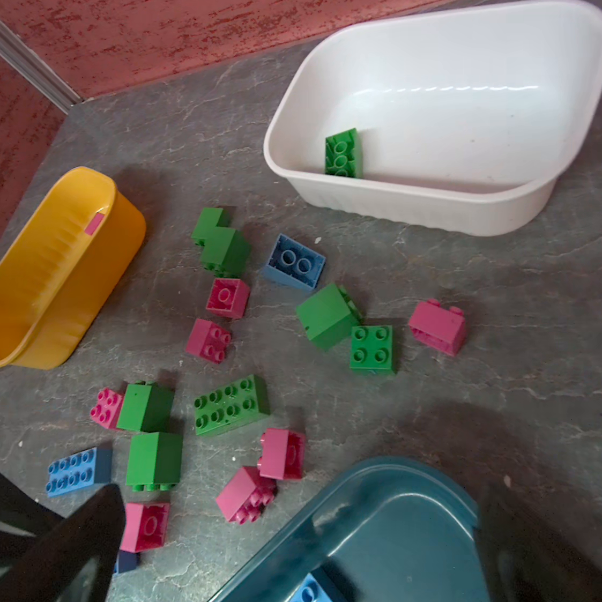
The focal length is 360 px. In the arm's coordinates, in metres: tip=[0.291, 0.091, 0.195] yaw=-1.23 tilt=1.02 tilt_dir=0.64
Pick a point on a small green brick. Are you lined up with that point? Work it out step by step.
Small green brick: pixel (234, 405)
Spot straight below the gripper: (407, 504)
Error right in the picture ≈ -0.130 m
Error up in the picture ≈ 0.070 m
Picture right, in the arm's axes = (cos(yaw), sin(yaw)) = (cos(-1.23), sin(-1.23)) = (0.334, -0.942)
Picture up, in the arm's axes = (-sin(yaw), cos(yaw)) = (0.942, 0.334)
Move = error right * picture right + error up * picture up = -0.130 * (0.334, -0.942) + 0.070 * (0.942, 0.334) = (0.023, 0.146) m
New position = tip + move = (0.291, 0.091) + (0.023, 0.146) = (0.314, 0.237) m
Length of the move = sqrt(0.023^2 + 0.146^2) = 0.148 m
Lined up (within 0.02 m)? 0.148 >= 0.02, so no
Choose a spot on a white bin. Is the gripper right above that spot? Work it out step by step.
White bin: pixel (467, 92)
Spot straight below the gripper: (407, 504)
Error right in the picture ≈ 0.103 m
Error up in the picture ≈ 0.314 m
Picture right, in the arm's axes = (cos(yaw), sin(yaw)) = (cos(-1.23), sin(-1.23)) = (0.334, -0.942)
Picture up, in the arm's axes = (-sin(yaw), cos(yaw)) = (0.942, 0.334)
Move = error right * picture right + error up * picture up = 0.103 * (0.334, -0.942) + 0.314 * (0.942, 0.334) = (0.330, 0.008) m
New position = tip + move = (0.291, 0.091) + (0.330, 0.008) = (0.621, 0.099) m
Length of the move = sqrt(0.330^2 + 0.008^2) = 0.330 m
Lined up (within 0.02 m)? 0.330 >= 0.02, so no
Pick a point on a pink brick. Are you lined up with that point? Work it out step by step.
Pink brick: pixel (249, 492)
Spot straight below the gripper: (407, 504)
Error right in the picture ≈ -0.106 m
Error up in the picture ≈ 0.008 m
Picture right, in the arm's axes = (cos(yaw), sin(yaw)) = (cos(-1.23), sin(-1.23)) = (0.334, -0.942)
Picture up, in the arm's axes = (-sin(yaw), cos(yaw)) = (0.942, 0.334)
Move = error right * picture right + error up * picture up = -0.106 * (0.334, -0.942) + 0.008 * (0.942, 0.334) = (-0.028, 0.103) m
New position = tip + move = (0.291, 0.091) + (-0.028, 0.103) = (0.263, 0.194) m
Length of the move = sqrt((-0.028)^2 + 0.103^2) = 0.107 m
Lined up (within 0.02 m)? 0.107 >= 0.02, so no
